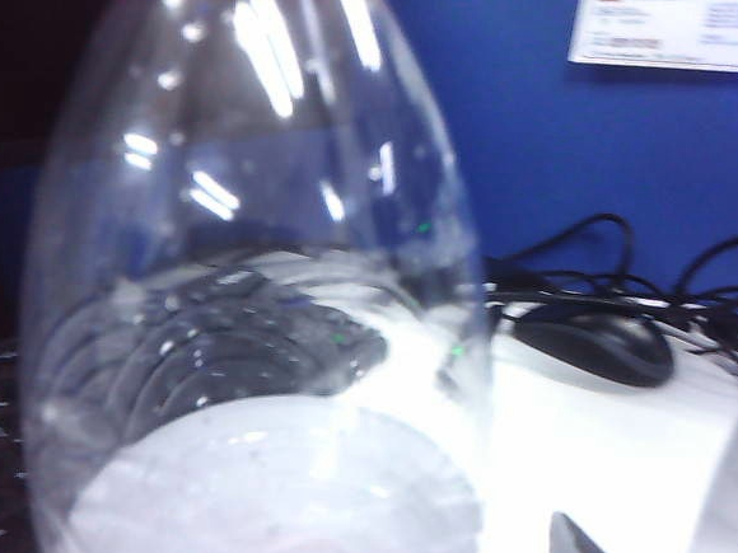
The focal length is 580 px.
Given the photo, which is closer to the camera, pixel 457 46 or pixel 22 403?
pixel 22 403

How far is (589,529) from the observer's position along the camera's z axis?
0.248 m

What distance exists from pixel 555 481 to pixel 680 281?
29.9cm

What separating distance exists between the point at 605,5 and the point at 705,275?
0.247m

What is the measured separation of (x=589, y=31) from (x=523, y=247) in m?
0.211

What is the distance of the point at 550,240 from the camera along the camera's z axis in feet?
1.914

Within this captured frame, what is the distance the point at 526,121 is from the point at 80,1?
411 mm

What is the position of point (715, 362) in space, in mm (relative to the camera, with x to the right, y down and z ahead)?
(233, 58, 384)

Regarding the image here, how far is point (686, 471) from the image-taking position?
0.284m

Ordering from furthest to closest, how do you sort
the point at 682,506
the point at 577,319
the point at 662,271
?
the point at 662,271
the point at 577,319
the point at 682,506

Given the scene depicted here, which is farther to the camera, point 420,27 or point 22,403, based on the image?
point 420,27

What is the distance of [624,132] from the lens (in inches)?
20.26

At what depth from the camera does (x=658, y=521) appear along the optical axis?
253mm

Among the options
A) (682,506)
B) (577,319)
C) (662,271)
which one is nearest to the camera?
(682,506)

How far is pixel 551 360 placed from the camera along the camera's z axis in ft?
1.250

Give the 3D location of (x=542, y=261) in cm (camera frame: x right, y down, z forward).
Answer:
(18.1, -1.6, 59.7)

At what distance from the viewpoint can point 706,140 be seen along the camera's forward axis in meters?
0.472

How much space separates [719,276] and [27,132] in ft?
1.639

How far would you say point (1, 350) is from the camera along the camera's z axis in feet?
1.012

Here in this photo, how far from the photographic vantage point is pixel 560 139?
0.553 m

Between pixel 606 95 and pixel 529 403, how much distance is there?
32.1 cm

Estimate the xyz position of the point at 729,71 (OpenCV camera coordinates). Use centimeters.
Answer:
(28.1, -16.0, 44.9)
